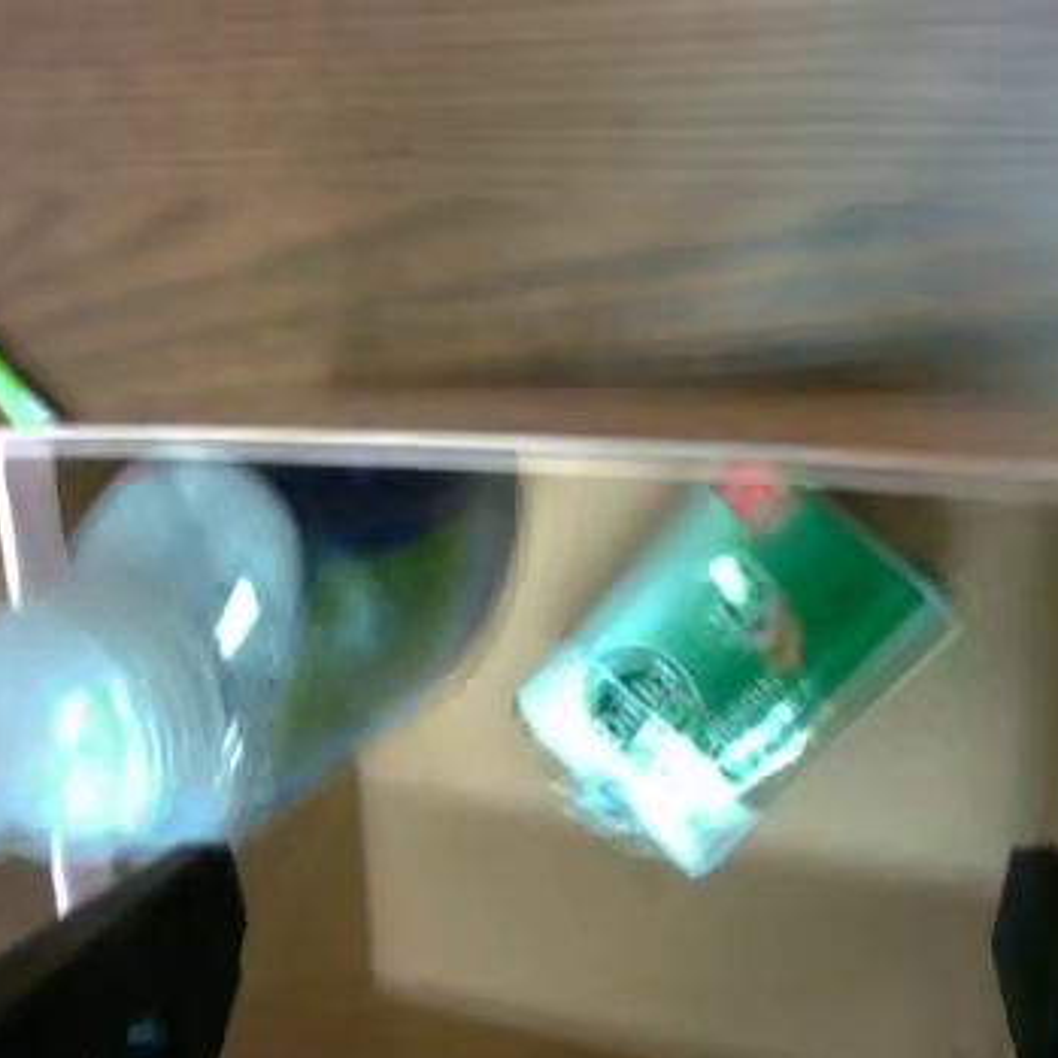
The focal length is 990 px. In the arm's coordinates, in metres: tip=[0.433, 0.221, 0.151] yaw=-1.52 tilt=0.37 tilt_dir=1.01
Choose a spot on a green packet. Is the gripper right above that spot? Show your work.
Green packet: pixel (771, 616)
Where the gripper would land: (783, 588)
Error right in the picture ≈ -0.002 m
Error up in the picture ≈ -0.006 m
Picture right, in the arm's axes = (cos(yaw), sin(yaw)) = (cos(-1.52), sin(-1.52)) = (0.051, -0.999)
Picture up, in the arm's axes = (-sin(yaw), cos(yaw)) = (0.999, 0.051)
Move = error right × picture right + error up × picture up = -0.002 × (0.051, -0.999) + (-0.006) × (0.999, 0.051) = (-0.006, 0.002) m
Goal = tip + move = (0.433, 0.221) + (-0.006, 0.002) = (0.427, 0.223) m
Length of the move = √((-0.006)² + 0.002²) = 0.006 m
Lined up (within 0.02 m)? 0.006 < 0.02, so yes
